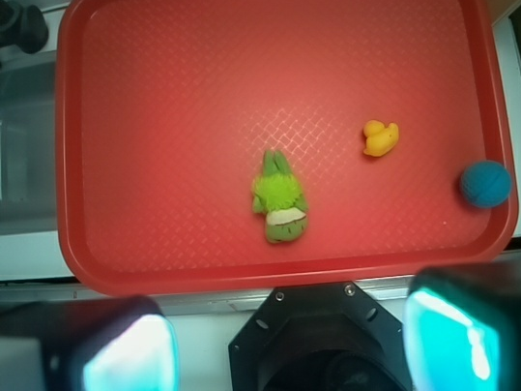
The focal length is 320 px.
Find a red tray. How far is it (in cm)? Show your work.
Position in the image: (291, 62)
Edge pixels: (55, 134), (506, 115)
Apparent size = sqrt((506 - 55)^2 + (134 - 115)^2) = 451 px
True size ≈ 41.4 cm
Distance = focal length * true size / apparent size = 320 * 41.4 / 451 = 29.4 cm
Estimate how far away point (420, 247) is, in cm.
29.0
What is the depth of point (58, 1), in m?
0.299
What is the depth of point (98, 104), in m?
0.291
